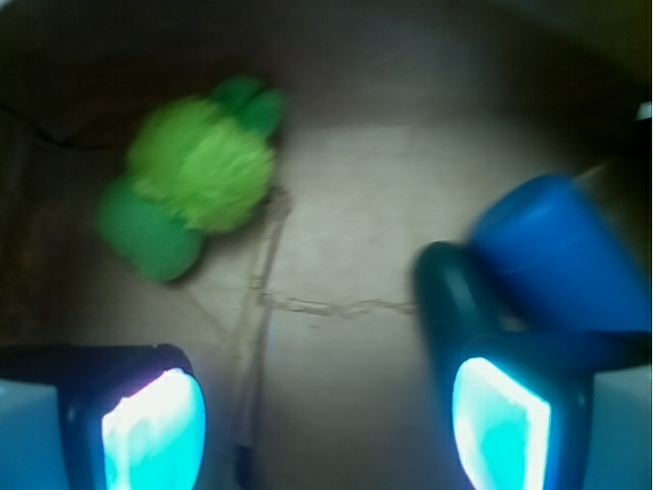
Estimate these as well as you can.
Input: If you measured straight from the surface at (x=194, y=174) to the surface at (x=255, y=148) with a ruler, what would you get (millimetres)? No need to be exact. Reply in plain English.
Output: Estimated: 21 millimeters.
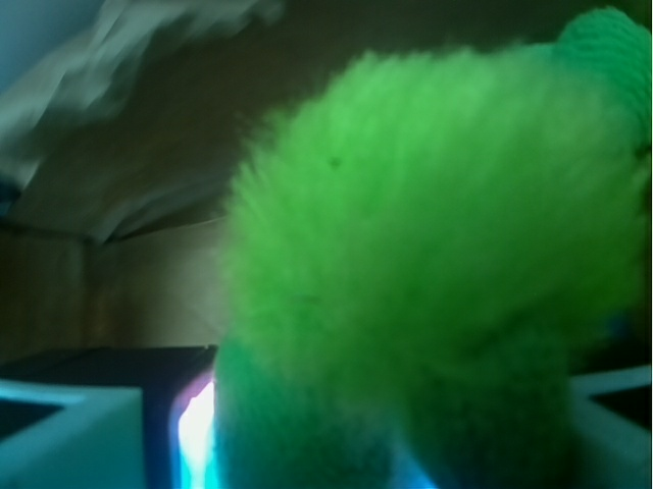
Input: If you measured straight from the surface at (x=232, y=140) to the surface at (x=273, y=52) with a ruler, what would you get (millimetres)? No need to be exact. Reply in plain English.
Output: Estimated: 50 millimeters.
